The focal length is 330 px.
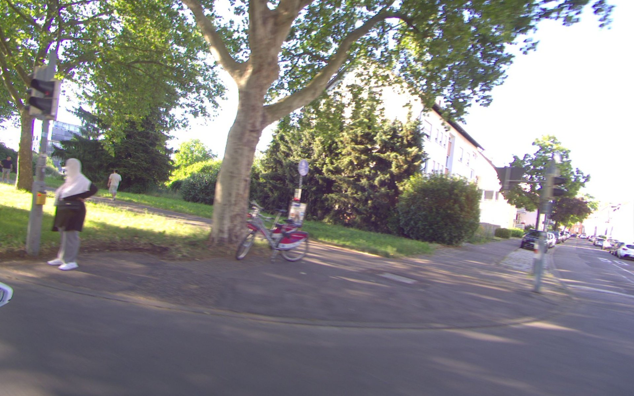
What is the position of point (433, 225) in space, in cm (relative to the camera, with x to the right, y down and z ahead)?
(607, 97, 1718)

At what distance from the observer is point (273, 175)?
26488mm

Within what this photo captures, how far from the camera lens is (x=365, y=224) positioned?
2105 centimetres

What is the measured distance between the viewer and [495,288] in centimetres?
786

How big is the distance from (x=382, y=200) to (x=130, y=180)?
1266 inches

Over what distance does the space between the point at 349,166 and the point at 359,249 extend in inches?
470

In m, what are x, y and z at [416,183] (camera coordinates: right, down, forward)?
(5.53, -1.26, 18.37)

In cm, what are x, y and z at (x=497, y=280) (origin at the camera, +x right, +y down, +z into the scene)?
(502, 200, 917)

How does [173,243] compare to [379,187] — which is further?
[379,187]

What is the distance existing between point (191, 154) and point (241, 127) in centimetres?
7497

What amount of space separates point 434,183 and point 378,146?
4.76 meters

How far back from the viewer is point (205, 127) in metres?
18.9

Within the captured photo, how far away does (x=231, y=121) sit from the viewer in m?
7.30

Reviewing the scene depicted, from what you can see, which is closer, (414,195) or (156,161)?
(414,195)

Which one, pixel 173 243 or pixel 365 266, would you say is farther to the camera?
pixel 365 266

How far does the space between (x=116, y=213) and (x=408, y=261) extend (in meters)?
10.4

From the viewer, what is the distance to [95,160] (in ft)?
128

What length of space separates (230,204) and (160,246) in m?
1.69

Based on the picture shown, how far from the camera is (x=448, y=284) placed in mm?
7604

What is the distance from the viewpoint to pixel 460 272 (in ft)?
31.4

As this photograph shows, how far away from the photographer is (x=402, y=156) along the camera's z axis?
20.9 meters

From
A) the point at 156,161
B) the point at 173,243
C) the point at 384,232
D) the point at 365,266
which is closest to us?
the point at 173,243

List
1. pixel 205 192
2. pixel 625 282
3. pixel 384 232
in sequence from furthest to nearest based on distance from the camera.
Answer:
pixel 205 192
pixel 384 232
pixel 625 282
